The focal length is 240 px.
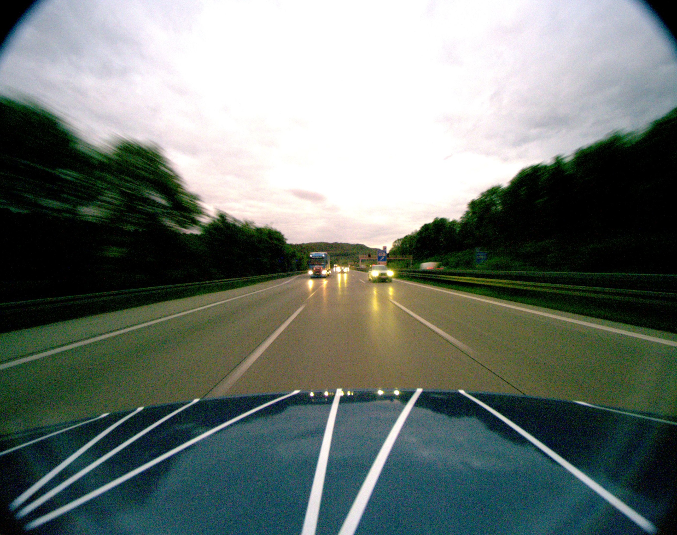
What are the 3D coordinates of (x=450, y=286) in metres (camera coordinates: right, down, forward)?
(7.23, 1.09, 15.49)

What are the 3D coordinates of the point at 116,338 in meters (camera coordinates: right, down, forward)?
(-5.66, 1.73, 6.02)

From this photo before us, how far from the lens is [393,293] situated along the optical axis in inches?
549

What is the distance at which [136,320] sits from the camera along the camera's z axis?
26.8ft

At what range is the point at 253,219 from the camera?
128 ft

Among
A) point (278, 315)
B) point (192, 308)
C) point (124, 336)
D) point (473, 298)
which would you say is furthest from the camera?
point (473, 298)

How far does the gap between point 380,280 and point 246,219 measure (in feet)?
83.1

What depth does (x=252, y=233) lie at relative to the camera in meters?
32.9

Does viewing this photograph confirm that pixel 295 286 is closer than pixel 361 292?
No

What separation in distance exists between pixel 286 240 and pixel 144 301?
45413 millimetres

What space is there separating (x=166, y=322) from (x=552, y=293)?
13.1m

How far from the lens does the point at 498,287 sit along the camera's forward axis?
11.2 meters

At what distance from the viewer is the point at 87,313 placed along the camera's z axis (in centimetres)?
867

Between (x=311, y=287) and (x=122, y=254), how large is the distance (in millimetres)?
18088

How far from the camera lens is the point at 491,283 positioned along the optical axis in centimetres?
1175

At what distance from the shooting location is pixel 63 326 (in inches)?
295

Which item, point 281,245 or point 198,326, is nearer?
point 198,326

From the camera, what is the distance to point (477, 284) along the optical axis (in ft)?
42.2

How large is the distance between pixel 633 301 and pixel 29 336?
623 inches

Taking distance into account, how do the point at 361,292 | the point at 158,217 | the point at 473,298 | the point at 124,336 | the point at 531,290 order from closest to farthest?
the point at 124,336, the point at 531,290, the point at 473,298, the point at 361,292, the point at 158,217

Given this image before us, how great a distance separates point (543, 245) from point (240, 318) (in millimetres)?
50397

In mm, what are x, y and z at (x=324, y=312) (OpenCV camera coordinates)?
(-593, 1560, 8898)
